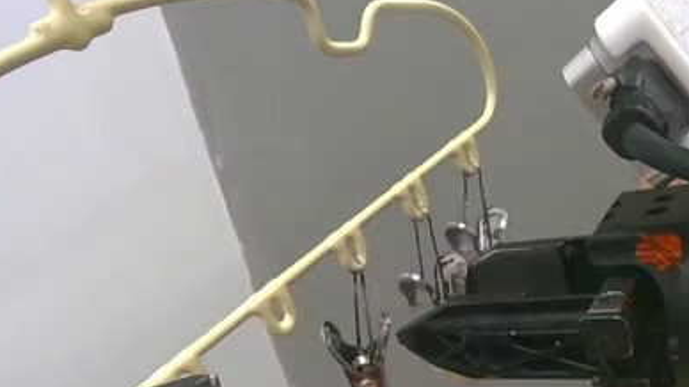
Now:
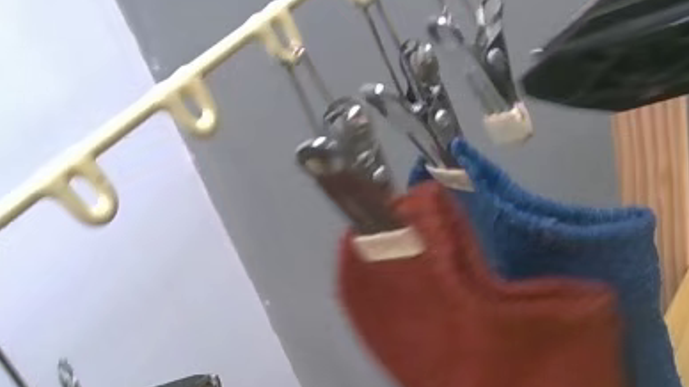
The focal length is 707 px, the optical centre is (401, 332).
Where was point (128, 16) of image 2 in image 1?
[196, 115]
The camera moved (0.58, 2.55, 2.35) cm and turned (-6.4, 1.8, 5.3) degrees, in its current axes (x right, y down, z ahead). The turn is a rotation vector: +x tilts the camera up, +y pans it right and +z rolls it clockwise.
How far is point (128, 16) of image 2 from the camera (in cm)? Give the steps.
In image 1: (196, 115)
Lens distortion: small
Without the rotation = (196, 115) rotated by (6.4, -1.8, -5.3) degrees = (139, 45)
Shift in y = 45 - 16 = 29 px
Pixels from centre = 45 - 332 = -287 px
Depth = (focal length * move down - pixels from centre * move ahead) / shift = (707 * 2.55 - (-287) * 2.35) / 29 = (1802.85 - (-674.45)) / 29 = 2477.3 / 29 = 85.4 cm
